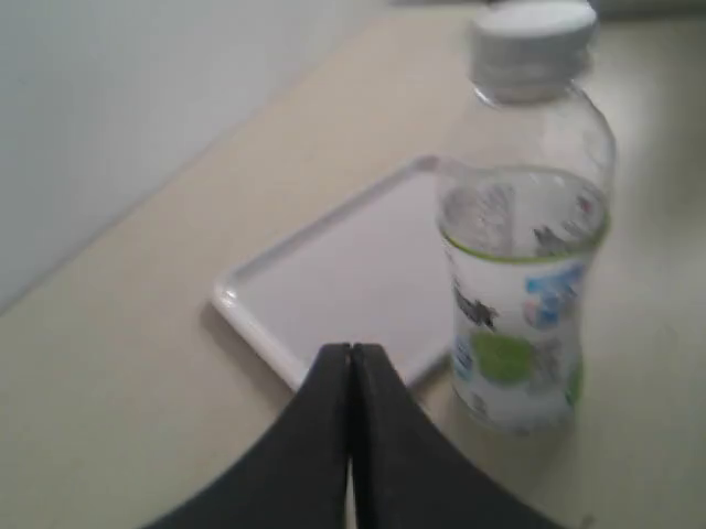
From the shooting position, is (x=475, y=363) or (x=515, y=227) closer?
(x=515, y=227)

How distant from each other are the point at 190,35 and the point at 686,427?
0.526 meters

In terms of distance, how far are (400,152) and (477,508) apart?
0.500 meters

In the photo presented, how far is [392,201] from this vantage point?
48.7 centimetres

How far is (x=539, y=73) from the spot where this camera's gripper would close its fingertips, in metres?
0.127

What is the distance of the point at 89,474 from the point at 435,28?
27.83 inches

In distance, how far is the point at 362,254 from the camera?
43.8 centimetres

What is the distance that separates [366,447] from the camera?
0.083m

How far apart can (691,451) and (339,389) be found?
25.4 cm

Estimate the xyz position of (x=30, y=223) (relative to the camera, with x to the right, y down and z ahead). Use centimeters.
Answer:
(-27.1, -1.4, 46.2)

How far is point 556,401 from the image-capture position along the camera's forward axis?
27.9cm

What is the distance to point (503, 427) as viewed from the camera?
11.49 inches

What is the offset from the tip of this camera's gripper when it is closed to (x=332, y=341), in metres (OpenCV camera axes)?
(-0.015, 0.038, 0.253)

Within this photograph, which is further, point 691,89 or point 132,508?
point 691,89

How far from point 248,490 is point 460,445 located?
0.254 metres

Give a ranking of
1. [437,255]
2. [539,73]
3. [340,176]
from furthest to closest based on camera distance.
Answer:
1. [340,176]
2. [437,255]
3. [539,73]

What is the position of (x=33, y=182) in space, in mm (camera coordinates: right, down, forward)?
(-263, -48, 455)

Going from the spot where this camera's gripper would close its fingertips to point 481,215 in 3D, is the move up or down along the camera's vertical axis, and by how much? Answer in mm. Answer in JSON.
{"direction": "up", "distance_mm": 42}

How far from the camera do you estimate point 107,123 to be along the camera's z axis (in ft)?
1.636

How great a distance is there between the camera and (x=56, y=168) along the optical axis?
0.470 m

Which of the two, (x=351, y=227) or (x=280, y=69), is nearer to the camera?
(x=351, y=227)

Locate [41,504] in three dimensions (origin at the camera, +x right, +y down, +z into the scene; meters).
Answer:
(-0.182, 0.156, 0.322)

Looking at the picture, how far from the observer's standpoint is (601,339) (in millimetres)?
327

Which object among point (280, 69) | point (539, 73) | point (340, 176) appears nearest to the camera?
point (539, 73)

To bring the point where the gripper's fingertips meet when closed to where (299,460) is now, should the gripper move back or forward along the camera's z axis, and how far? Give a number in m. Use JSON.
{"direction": "back", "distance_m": 0.047}

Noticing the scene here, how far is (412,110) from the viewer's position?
614mm

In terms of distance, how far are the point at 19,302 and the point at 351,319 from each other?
303mm
